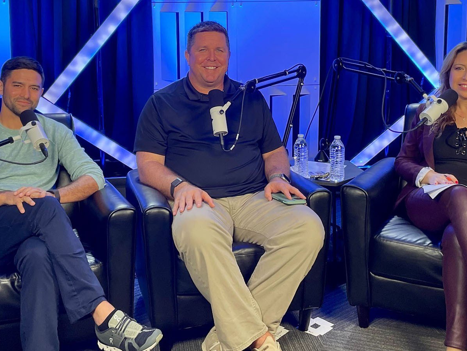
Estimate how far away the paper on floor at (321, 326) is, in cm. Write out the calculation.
Opposite edges: (310, 319), (333, 328)
True span parallel to the image plane: about 10.0 cm
Span in pixels = sqrt((333 - 310)^2 + (328 - 319)^2) = 25 px
Focal length: about 560 px
Distance = focal length * true span / span in pixels = 560 * 10.0 / 25 = 224.0 cm
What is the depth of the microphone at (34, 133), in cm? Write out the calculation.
Opposite edges: (23, 111), (46, 157)
True span parallel to the image plane: about 18.1 cm
Span in pixels = sqrt((46 - 23)^2 + (157 - 111)^2) = 51 px
Distance = focal length * true span / span in pixels = 560 * 18.1 / 51 = 198.7 cm
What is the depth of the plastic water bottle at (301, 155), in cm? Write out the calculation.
Opposite edges: (300, 134), (300, 175)
True span parallel to the image plane: about 21.7 cm
Span in pixels = 175 - 134 = 41 px
Distance = focal length * true span / span in pixels = 560 * 21.7 / 41 = 296.4 cm
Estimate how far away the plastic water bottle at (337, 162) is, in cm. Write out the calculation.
Opposite edges: (337, 135), (337, 182)
True span parallel to the image plane: about 23.4 cm
Span in pixels = 182 - 135 = 47 px
Distance = focal length * true span / span in pixels = 560 * 23.4 / 47 = 278.8 cm
